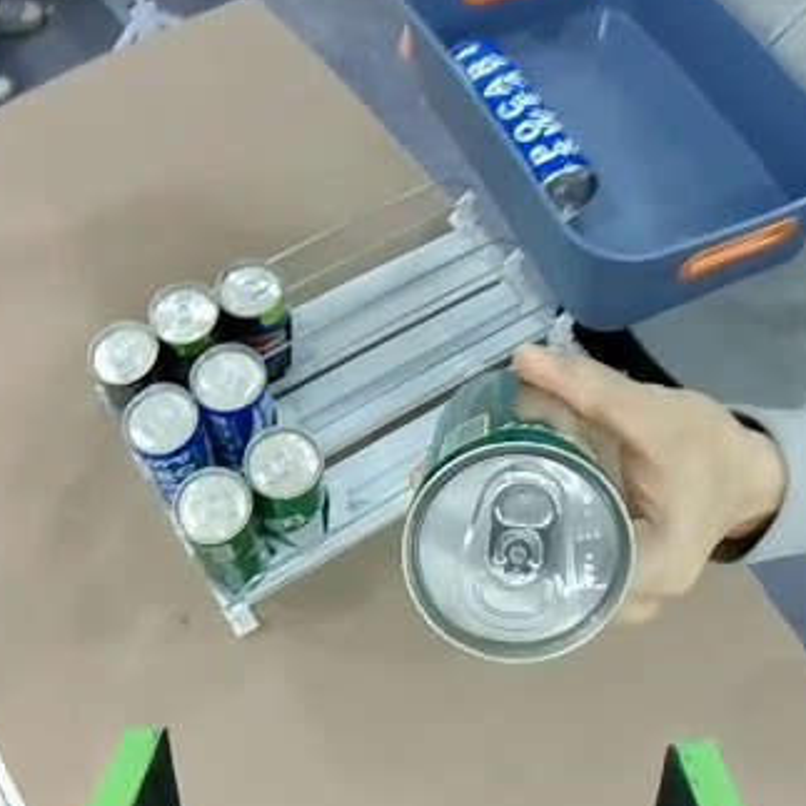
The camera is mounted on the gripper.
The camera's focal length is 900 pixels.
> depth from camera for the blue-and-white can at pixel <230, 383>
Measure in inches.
23.6 in
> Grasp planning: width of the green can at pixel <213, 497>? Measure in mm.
44 mm
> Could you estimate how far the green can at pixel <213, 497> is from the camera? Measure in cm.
57.0 cm
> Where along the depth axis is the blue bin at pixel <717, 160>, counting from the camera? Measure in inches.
22.1 in
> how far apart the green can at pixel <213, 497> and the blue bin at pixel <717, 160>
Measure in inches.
16.1 in
